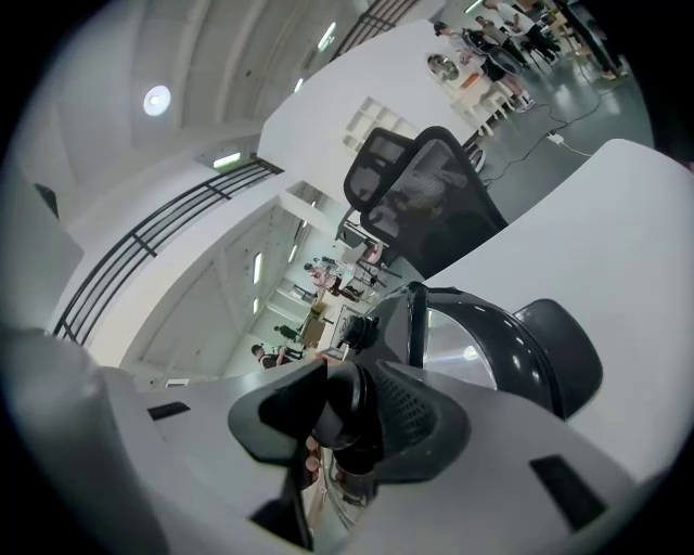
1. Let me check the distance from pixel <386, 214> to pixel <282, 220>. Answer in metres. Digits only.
4.75
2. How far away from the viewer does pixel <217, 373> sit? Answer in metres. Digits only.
4.51
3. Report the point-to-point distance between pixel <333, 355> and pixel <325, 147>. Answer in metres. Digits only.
3.98
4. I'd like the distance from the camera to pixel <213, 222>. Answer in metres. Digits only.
2.04
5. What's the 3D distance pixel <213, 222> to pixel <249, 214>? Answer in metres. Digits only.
0.65
